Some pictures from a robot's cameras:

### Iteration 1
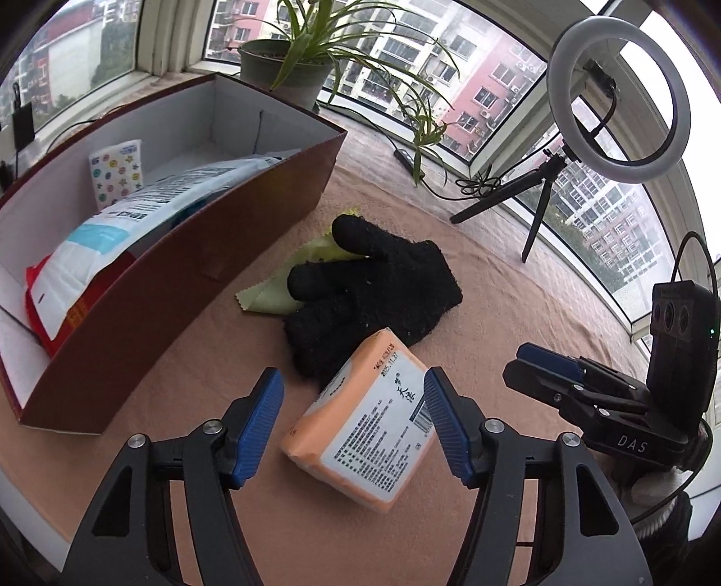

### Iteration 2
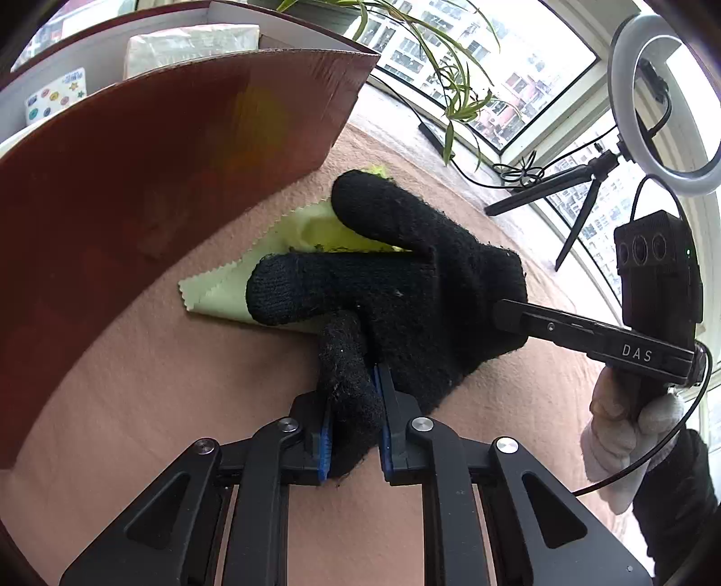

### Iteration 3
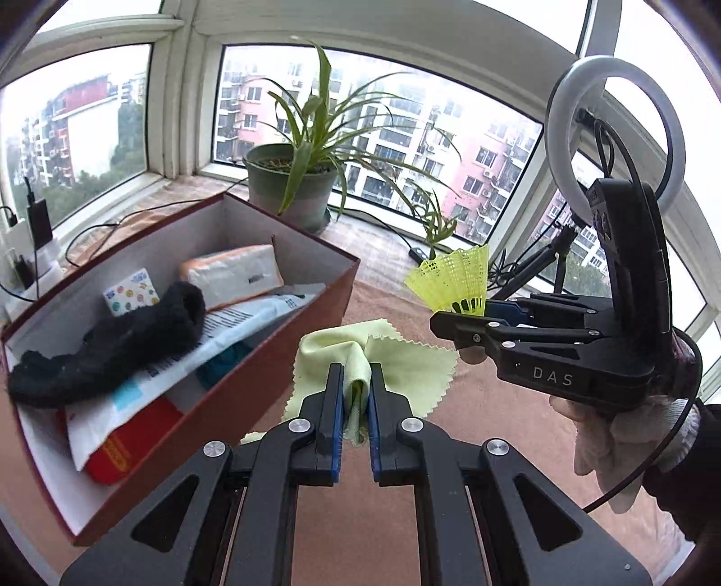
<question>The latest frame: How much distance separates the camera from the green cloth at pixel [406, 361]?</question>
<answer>4.9 inches.</answer>
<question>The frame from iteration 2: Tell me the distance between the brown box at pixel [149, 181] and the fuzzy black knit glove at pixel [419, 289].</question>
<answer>4.9 inches.</answer>

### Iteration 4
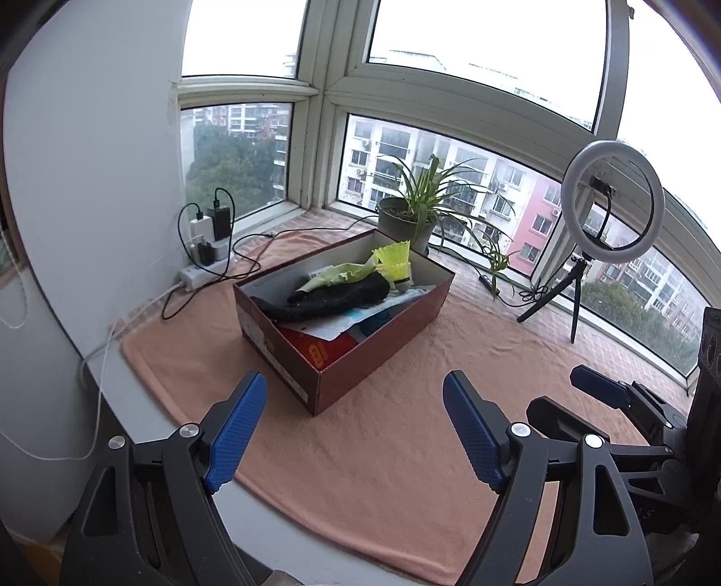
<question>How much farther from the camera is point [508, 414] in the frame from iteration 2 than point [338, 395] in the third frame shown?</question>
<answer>3.4 inches.</answer>
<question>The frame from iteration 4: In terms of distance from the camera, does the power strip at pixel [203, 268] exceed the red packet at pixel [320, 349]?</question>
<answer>Yep.</answer>
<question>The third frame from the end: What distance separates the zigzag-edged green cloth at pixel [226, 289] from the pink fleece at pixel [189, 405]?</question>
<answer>2.3 inches.</answer>
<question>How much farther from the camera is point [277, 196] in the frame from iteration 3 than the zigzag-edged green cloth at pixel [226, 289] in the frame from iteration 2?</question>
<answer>8.9 inches.</answer>
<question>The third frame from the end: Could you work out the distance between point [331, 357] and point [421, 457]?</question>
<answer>1.8 inches.</answer>
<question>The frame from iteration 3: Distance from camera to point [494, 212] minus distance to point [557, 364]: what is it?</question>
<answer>14.6 inches.</answer>
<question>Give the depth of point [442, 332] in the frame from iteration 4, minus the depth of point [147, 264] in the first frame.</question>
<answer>15.2 inches.</answer>
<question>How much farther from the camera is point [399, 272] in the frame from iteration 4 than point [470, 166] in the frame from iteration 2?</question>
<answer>3.6 inches.</answer>
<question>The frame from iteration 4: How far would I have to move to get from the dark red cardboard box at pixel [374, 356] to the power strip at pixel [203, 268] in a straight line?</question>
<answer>14.0 inches.</answer>
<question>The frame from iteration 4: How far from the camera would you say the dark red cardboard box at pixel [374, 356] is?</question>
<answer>14.4 inches.</answer>
